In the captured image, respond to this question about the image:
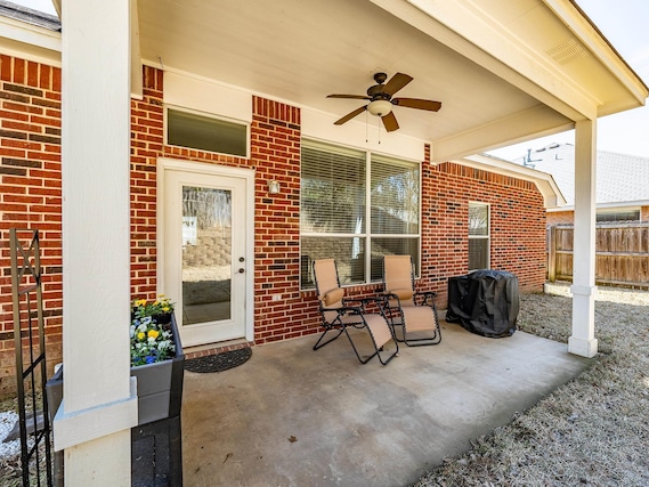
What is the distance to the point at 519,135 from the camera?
3.90 metres

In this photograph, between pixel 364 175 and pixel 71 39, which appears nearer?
pixel 71 39

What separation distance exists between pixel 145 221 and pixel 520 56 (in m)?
3.68

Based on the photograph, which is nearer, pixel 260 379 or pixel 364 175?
pixel 260 379

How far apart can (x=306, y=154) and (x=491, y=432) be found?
3471 mm

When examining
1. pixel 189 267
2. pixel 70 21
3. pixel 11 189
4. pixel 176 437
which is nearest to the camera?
pixel 70 21

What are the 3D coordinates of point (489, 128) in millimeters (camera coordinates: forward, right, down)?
(4247, 2424, -1680)

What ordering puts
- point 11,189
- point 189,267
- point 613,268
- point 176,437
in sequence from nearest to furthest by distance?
point 176,437 → point 11,189 → point 189,267 → point 613,268

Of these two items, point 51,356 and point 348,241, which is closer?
point 51,356

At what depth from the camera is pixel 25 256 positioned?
1.26m

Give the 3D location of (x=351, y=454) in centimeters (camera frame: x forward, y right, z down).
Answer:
(181, 17, 128)

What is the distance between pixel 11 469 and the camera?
177 centimetres

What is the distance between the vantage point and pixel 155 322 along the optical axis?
204cm

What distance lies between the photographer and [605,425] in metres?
2.01

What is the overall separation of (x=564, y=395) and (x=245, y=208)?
356cm

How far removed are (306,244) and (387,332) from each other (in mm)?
1542

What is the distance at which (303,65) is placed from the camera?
2.95 metres

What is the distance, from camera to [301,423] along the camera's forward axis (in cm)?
213

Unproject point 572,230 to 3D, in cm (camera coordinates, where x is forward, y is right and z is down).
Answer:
(806, 698, -35)

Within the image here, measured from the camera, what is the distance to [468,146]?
456cm

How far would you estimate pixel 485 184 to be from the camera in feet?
20.2

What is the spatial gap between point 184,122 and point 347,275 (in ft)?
9.11

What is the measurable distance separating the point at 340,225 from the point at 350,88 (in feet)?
5.74
